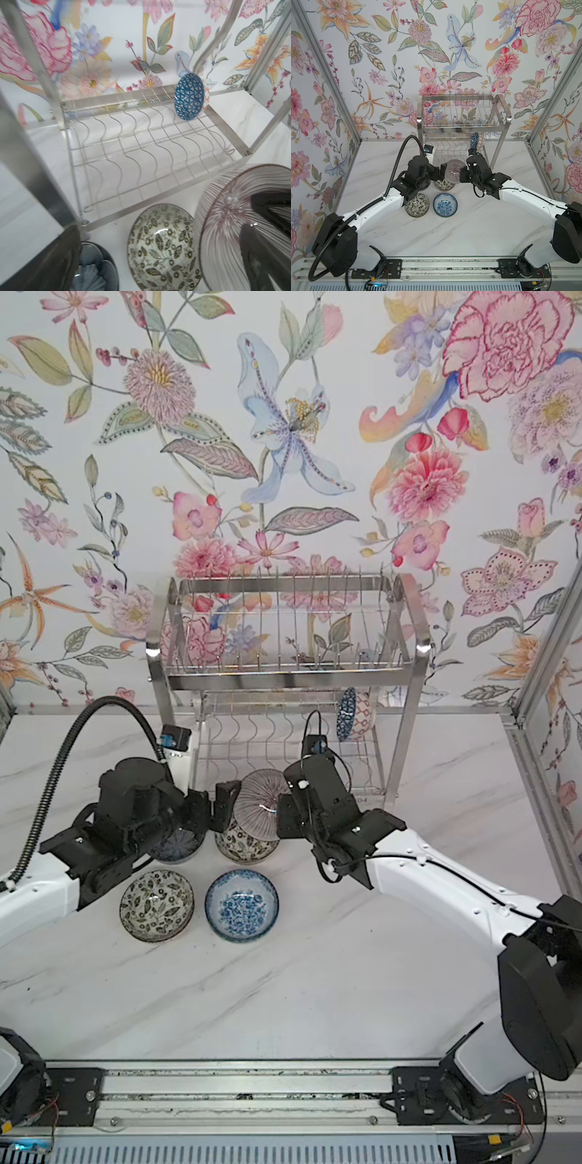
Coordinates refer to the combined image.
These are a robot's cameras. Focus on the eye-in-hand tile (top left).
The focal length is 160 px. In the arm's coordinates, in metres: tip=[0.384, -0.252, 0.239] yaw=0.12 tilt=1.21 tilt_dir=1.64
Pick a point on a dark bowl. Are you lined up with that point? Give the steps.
Dark bowl: pixel (94, 267)
Where the gripper would land, going straight down: (141, 274)
Offset right in the picture ≈ -0.068 m
Offset up in the picture ≈ 0.010 m
Picture right, in the arm's axes = (cos(yaw), sin(yaw)) = (cos(0.12), sin(0.12)) = (0.993, 0.120)
Picture up, in the arm's axes = (-sin(yaw), cos(yaw)) = (-0.120, 0.993)
Move = offset right × picture right + offset up × picture up = -0.068 × (0.993, 0.120) + 0.010 × (-0.120, 0.993) = (-0.069, 0.002) m
Goal = tip + move = (0.384, -0.252) + (-0.069, 0.002) = (0.315, -0.250) m
Length of the move = √((-0.069)² + 0.002²) = 0.069 m
Lined up (within 0.02 m)? 0.069 ≥ 0.02, so no
